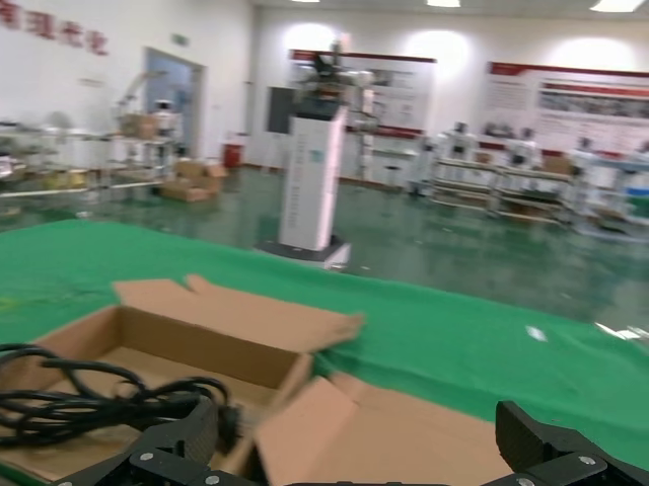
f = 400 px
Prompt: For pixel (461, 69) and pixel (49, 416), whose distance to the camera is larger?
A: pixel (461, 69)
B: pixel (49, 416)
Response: A

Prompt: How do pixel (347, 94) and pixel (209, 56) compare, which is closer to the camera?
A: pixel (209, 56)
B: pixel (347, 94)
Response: B

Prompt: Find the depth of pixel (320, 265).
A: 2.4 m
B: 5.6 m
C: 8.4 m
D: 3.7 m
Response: A

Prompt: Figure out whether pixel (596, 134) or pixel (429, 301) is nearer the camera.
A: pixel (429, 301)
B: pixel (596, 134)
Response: A

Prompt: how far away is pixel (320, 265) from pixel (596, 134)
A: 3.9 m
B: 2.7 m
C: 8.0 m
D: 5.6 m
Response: D

